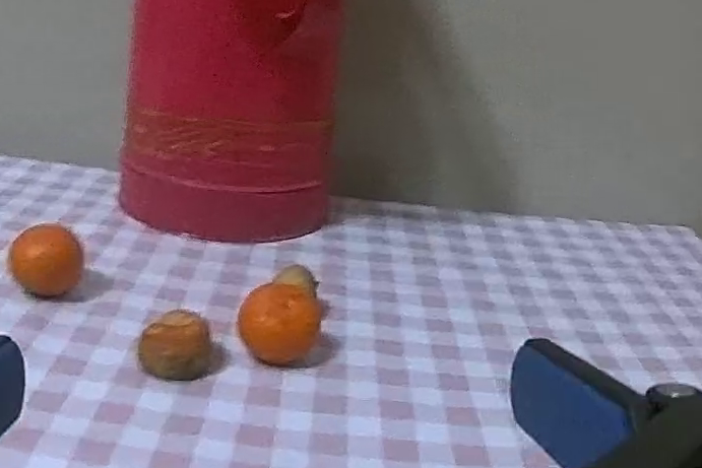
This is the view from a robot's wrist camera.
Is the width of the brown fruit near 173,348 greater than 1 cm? yes
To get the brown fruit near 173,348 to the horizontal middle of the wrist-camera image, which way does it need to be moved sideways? right
